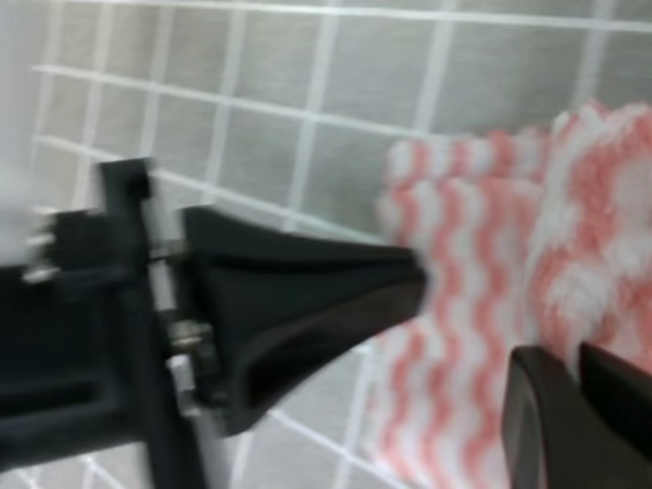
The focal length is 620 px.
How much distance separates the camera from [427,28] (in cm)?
20.3

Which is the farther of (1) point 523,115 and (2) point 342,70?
(2) point 342,70

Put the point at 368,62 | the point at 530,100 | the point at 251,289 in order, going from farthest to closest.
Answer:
1. the point at 368,62
2. the point at 530,100
3. the point at 251,289

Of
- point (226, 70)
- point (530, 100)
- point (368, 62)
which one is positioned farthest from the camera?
point (226, 70)

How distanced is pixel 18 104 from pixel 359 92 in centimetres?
23.7

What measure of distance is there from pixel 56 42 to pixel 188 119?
0.120 meters

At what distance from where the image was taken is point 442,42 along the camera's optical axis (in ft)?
0.655

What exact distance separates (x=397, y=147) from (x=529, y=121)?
0.143 feet

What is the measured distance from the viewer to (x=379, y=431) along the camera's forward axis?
0.682 ft

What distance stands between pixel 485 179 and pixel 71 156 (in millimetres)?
229

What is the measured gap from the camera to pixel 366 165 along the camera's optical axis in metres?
0.217

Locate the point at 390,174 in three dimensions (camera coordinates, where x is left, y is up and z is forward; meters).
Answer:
(-0.026, 0.030, 0.210)

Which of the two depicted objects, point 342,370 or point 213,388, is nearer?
point 213,388

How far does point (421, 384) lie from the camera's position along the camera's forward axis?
0.653ft

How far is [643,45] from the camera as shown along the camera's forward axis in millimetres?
165

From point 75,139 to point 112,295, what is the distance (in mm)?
204

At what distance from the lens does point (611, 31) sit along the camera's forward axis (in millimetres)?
170

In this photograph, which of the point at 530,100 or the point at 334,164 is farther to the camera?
the point at 334,164

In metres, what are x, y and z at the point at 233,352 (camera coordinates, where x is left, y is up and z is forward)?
(0.020, -0.022, 0.151)

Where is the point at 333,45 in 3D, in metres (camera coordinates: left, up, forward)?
(-0.007, 0.079, 0.226)

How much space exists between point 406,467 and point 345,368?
4.0 centimetres

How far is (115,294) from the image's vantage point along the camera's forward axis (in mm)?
150

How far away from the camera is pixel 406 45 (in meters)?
0.207
